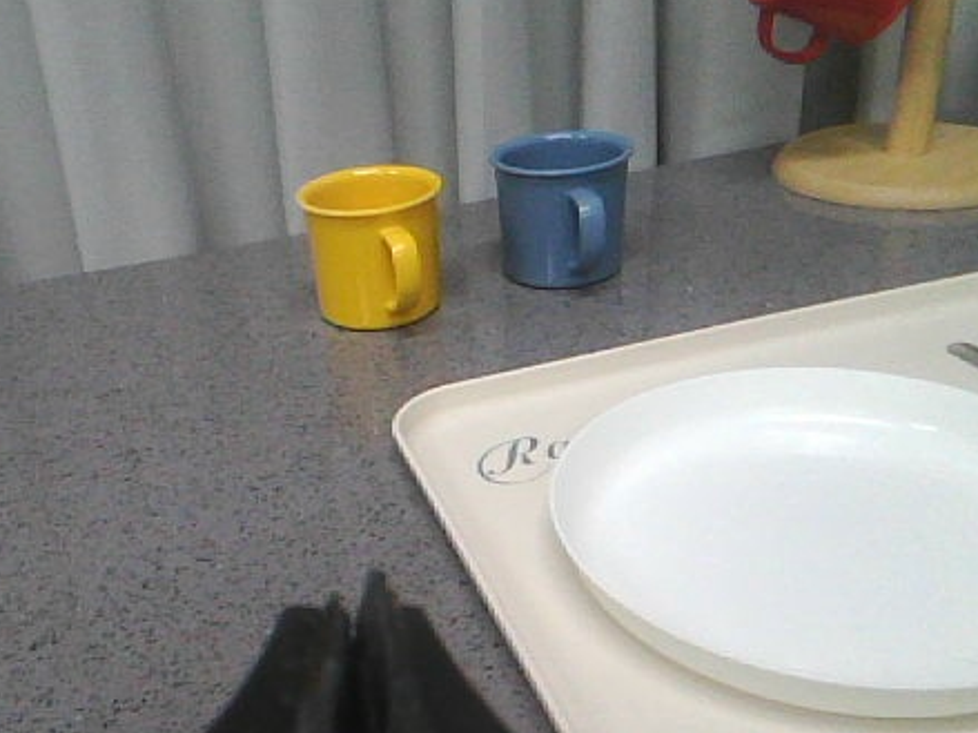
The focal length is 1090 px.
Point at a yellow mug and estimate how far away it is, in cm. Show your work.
Position in the image: (373, 217)
Edges: (313, 247), (437, 247)
Apparent size = 437 − 313 = 124 px
Actual size ≈ 6.7 cm
Depth = focal length × actual size / apparent size = 1090 × 6.7 / 124 = 58.9 cm
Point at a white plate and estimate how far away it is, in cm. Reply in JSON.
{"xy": [834, 540], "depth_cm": 38.2}
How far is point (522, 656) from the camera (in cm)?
33.6
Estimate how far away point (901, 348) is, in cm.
50.5
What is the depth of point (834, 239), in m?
0.635
